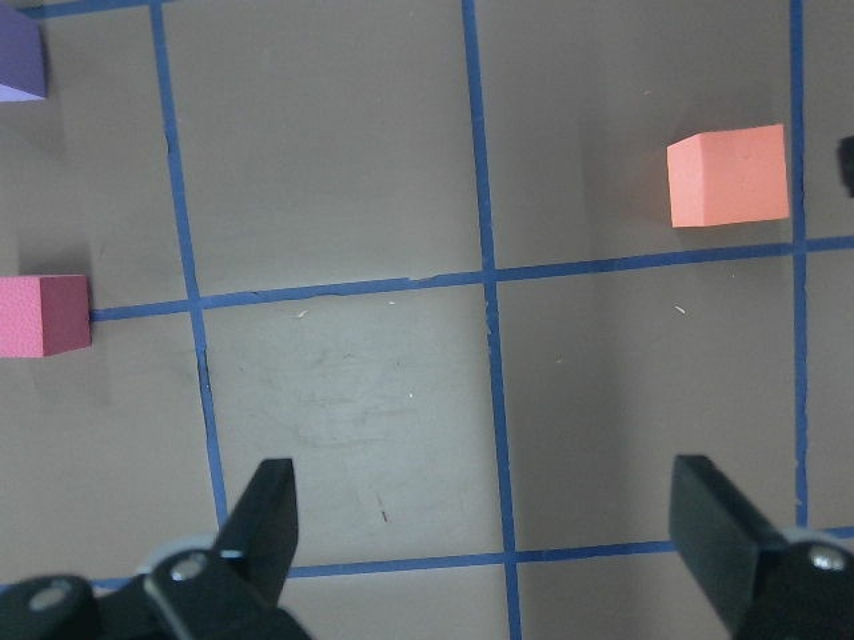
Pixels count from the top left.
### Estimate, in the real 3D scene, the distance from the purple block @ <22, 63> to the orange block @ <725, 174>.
about 516 millimetres

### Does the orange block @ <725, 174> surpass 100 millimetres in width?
nope

